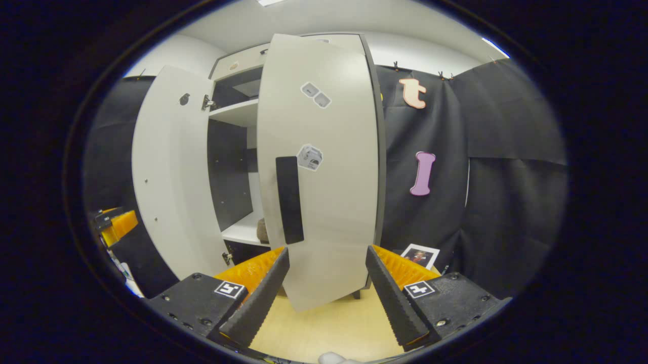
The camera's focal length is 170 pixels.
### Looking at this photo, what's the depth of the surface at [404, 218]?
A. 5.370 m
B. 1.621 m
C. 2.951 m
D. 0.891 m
D

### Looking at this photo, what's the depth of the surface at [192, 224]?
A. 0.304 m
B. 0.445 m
A

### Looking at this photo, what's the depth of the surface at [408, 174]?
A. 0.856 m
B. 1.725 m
A

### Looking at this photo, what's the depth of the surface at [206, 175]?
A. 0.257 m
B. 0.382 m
B

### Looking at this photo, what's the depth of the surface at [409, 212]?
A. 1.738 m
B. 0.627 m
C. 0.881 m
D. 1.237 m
C

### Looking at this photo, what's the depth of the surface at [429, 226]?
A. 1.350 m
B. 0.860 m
B

